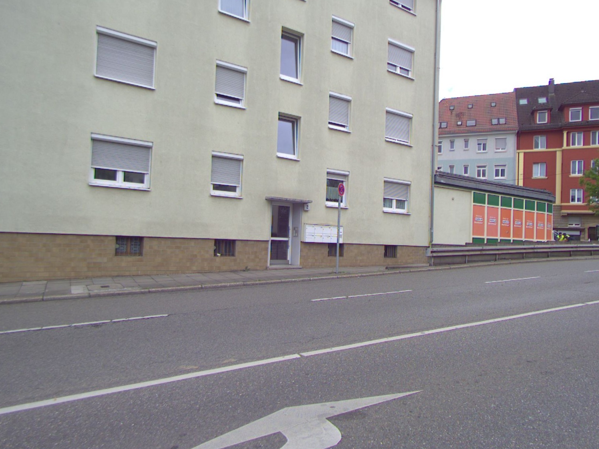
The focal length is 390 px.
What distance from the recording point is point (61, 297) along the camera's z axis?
8.53m

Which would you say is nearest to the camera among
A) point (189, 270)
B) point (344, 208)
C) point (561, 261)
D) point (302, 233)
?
point (189, 270)

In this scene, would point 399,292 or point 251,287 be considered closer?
point 399,292

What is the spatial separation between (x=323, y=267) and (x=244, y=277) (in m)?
3.73

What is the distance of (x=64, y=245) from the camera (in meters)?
10.6

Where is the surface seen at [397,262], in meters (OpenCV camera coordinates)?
(4.10, 1.53, 16.53)

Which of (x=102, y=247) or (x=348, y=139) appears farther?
(x=348, y=139)

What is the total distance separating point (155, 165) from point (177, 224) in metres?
1.82

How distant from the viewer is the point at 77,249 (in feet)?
35.3

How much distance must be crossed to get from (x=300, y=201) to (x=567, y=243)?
51.8 feet

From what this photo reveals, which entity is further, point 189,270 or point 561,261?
point 561,261

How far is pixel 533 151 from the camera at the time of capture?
163ft

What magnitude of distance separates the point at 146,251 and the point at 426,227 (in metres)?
12.2

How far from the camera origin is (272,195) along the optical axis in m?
13.4

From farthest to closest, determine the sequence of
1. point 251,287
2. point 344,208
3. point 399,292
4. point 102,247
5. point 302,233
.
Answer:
point 344,208
point 302,233
point 102,247
point 251,287
point 399,292

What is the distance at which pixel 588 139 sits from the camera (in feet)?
155

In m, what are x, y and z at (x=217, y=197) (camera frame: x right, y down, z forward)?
(-2.68, -0.84, 12.85)

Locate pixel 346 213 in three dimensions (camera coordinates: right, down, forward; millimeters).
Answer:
(1865, -402, 15652)

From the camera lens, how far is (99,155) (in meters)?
11.2

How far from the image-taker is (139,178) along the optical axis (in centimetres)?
1191

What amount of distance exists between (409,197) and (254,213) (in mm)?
7621

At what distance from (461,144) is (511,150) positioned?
6.03 m

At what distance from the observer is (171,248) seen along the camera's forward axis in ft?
39.6
